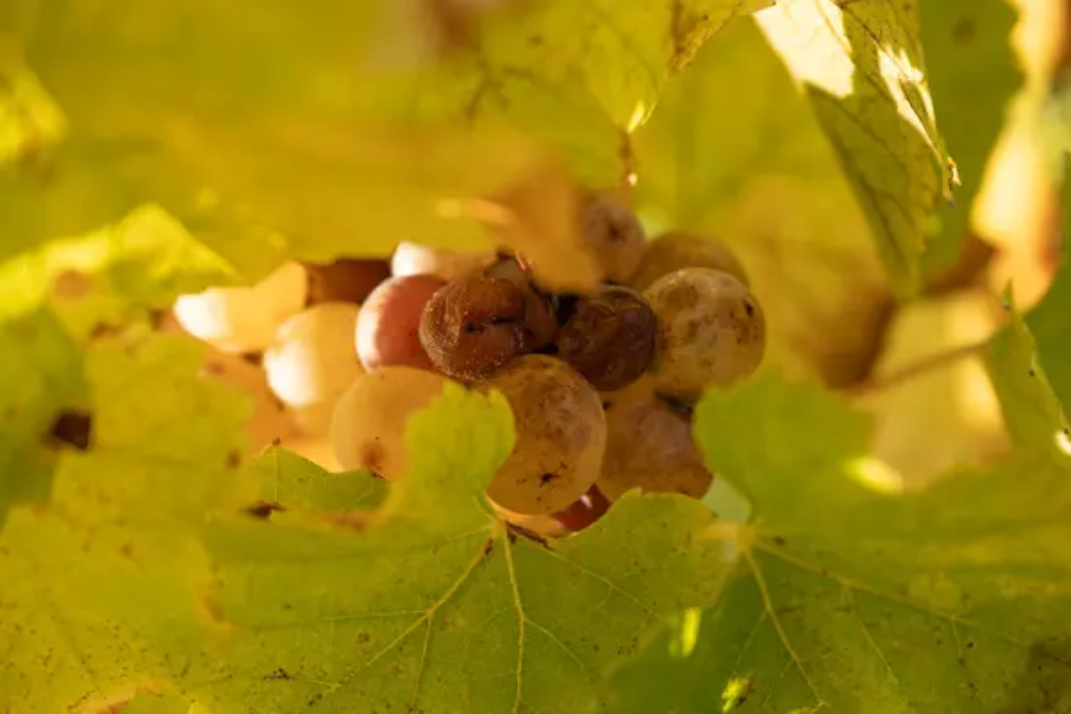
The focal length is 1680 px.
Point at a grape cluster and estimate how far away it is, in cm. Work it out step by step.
Location: (513, 348)
Opposite edges: (181, 322), (754, 365)
Size in the image = sqrt((754 - 181)^2 + (365 - 322)^2) = 575 px
Physical size ≈ 6.1 cm
Depth = focal length * physical size / size in the image = 1680 * 6.1 / 575 = 17.8 cm
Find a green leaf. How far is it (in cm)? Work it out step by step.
Location: (448, 591)
Opposite edges: (229, 618), (722, 554)
Size in the image = sqrt((722 - 229)^2 + (618 - 554)^2) = 497 px
Physical size ≈ 4.9 cm
Depth = focal length * physical size / size in the image = 1680 * 4.9 / 497 = 16.6 cm
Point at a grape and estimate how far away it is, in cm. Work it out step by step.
Location: (548, 436)
Opposite edges: (545, 513), (550, 357)
Size in the image = sqrt((550 - 545)^2 + (513 - 357)^2) = 156 px
Physical size ≈ 1.6 cm
Depth = focal length * physical size / size in the image = 1680 * 1.6 / 156 = 17.2 cm
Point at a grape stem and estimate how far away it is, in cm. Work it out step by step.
Location: (914, 370)
Opposite edges: (845, 393), (987, 341)
Size in the image = sqrt((987 - 845)^2 + (393 - 341)^2) = 151 px
Physical size ≈ 2.1 cm
Depth = focal length * physical size / size in the image = 1680 * 2.1 / 151 = 23.4 cm
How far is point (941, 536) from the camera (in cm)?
16.1
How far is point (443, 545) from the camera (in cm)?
16.6
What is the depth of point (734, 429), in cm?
15.5
